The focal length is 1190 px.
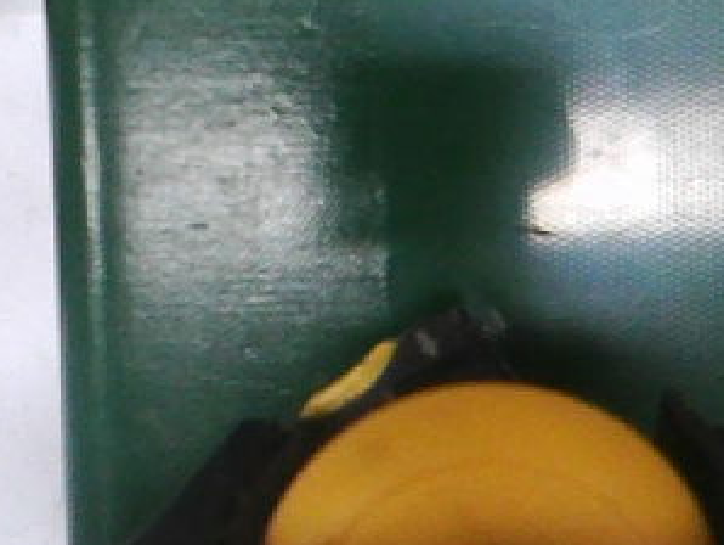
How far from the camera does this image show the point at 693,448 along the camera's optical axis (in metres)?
0.105

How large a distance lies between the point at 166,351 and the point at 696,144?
0.080 m

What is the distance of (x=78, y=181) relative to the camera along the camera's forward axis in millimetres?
173

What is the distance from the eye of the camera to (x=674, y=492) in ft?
0.319

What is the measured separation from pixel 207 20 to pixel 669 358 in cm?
8.0

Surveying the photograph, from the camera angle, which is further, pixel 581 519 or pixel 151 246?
pixel 151 246

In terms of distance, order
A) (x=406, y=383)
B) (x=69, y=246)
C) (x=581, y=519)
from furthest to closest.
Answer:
(x=69, y=246) > (x=406, y=383) > (x=581, y=519)

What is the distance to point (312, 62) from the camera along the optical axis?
0.167 metres

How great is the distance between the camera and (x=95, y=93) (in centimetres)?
17.1

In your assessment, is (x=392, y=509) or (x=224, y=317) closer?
(x=392, y=509)

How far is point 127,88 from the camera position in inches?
6.69

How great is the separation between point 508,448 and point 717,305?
0.246ft

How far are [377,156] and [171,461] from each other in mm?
52

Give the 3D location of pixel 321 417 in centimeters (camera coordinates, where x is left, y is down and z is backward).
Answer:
(0.5, 1.8, -15.5)

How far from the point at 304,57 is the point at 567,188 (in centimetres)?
4.1

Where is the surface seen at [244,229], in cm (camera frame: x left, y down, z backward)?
(1.6, -0.6, -17.0)

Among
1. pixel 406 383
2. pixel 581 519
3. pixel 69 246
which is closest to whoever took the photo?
pixel 581 519

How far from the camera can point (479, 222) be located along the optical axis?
6.57 inches

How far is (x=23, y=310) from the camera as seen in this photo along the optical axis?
0.246 meters

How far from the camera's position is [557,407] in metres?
0.106

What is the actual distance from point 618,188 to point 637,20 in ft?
0.077

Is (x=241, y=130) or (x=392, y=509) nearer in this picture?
(x=392, y=509)

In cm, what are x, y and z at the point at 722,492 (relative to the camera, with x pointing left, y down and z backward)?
(-2.9, 1.8, -9.5)
